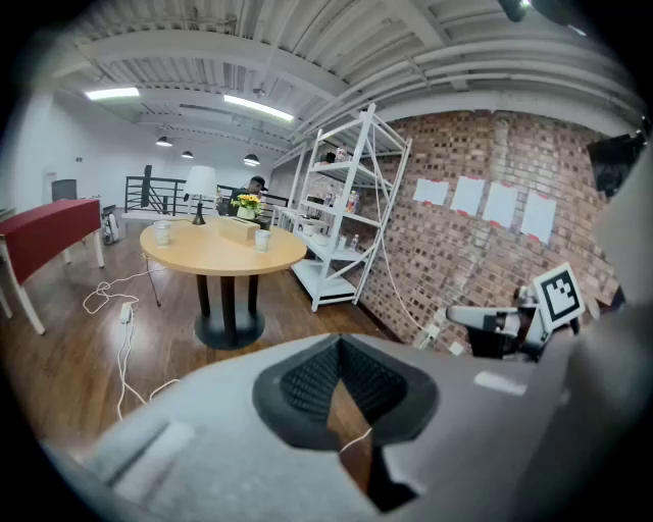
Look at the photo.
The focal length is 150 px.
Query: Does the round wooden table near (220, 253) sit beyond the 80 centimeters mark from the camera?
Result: no
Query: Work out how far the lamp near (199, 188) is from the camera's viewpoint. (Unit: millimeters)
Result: 668
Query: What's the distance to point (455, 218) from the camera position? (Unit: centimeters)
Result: 95.9
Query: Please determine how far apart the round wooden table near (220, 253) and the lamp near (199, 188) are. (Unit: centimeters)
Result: 50.1
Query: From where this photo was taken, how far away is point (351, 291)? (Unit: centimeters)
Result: 171.4
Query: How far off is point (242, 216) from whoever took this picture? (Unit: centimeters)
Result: 93.7
